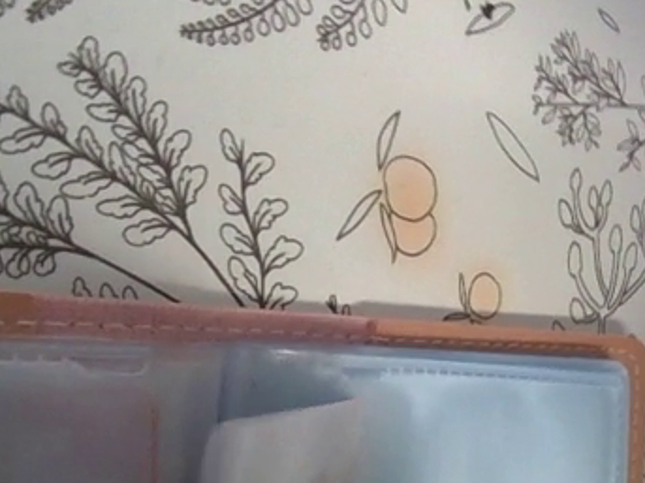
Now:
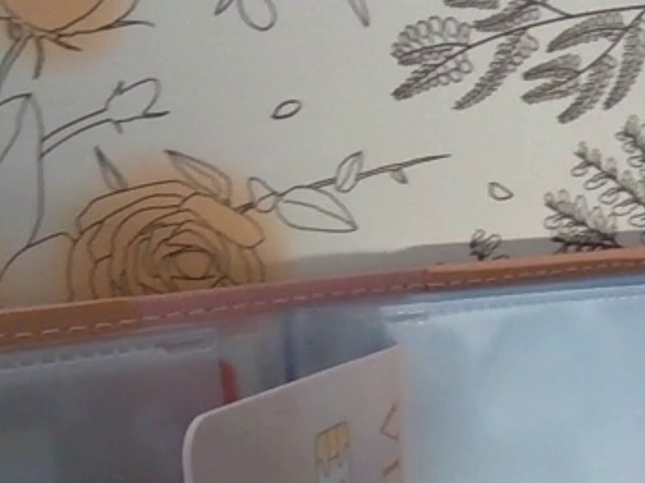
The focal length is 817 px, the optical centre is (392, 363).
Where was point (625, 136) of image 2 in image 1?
[76, 69]
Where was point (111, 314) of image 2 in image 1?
moved
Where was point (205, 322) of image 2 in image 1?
moved
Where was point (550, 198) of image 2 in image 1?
out of view
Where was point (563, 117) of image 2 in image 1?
out of view
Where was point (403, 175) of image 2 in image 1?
out of view
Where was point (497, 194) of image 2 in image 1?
out of view
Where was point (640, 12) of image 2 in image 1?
out of view
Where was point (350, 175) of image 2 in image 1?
out of view
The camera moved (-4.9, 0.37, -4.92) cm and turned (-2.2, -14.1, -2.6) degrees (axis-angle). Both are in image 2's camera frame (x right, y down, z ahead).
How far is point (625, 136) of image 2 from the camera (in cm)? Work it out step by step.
Same point in image 1: (76, 69)
Lens distortion: small
Without the rotation = (76, 69) rotated by (2.2, 14.1, 2.6) degrees = (302, 43)
Disparity in x = 302 - 625 = -323 px
Pixels from centre = 302 - 392 = -90 px
Depth = (focal length × move right - pixels from centre × move ahead) / disparity = (817 × (-4.9) - (-90) × (-4.92)) / (-323) = (-4003.3 - 442.8) / (-323) = -4446.1 / (-323) = 13.8 cm
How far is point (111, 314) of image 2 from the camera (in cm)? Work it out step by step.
Same point in image 1: it moved, so can't triangulate
Depth by eye ≈ 10.2 cm
